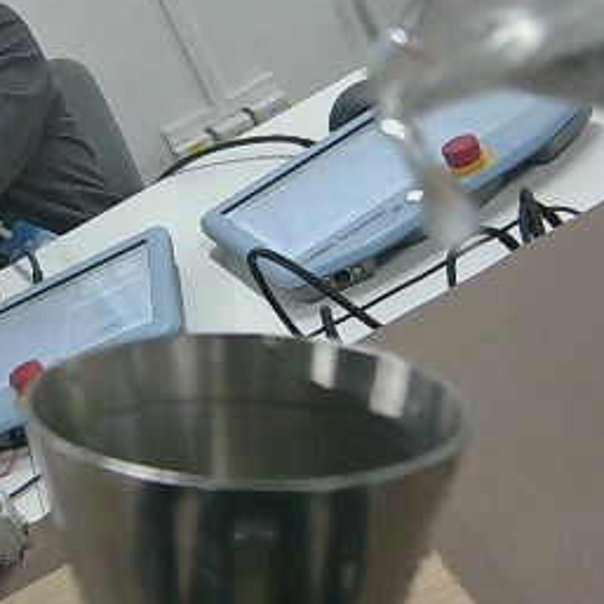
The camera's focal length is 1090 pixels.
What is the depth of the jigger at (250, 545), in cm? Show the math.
True size ≈ 4.8 cm
Endpoints: (64, 545), (428, 545)
Size in pixels = 428 - 64 = 364 px
Distance from the camera = focal length * true size / size in pixels = 1090 * 4.8 / 364 = 14.4 cm
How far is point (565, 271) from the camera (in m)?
0.539
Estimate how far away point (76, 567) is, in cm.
15.1
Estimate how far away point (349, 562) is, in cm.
13.5
